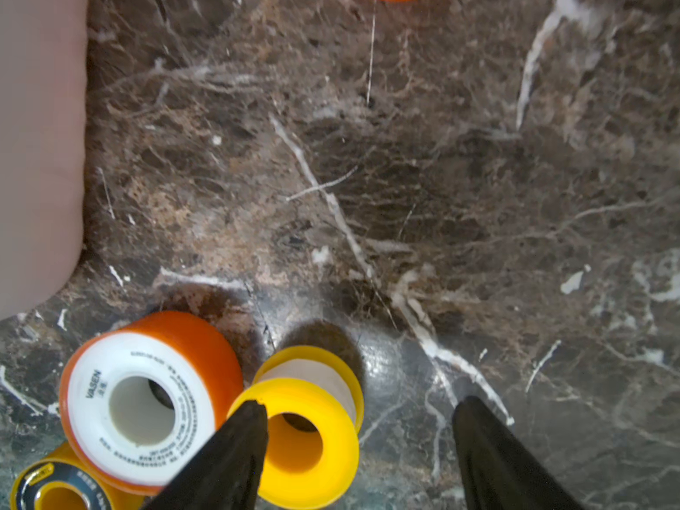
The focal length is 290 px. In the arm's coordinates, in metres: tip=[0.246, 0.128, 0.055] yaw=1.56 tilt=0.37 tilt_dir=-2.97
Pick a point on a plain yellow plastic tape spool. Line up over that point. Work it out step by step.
Plain yellow plastic tape spool: at (342, 444)
Where the gripper would land: (368, 348)
Gap right in the image ≈ -0.010 m
Gap up in the image ≈ -0.027 m
Image right, in the arm's axes = (cos(yaw), sin(yaw)) = (cos(1.56), sin(1.56)) = (0.011, 1.000)
Image up, in the arm's axes = (-sin(yaw), cos(yaw)) = (-1.000, 0.011)
Move = gap right × image right + gap up × image up = -0.010 × (0.011, 1.000) + (-0.027) × (-1.000, 0.011) = (0.027, -0.010) m
Target = tip + move = (0.246, 0.128) + (0.027, -0.010) = (0.273, 0.118) m
Length of the move = √(0.027² + (-0.010)²) = 0.029 m
Lined up already (within 0.02 m)? 0.029 ≥ 0.02, so no
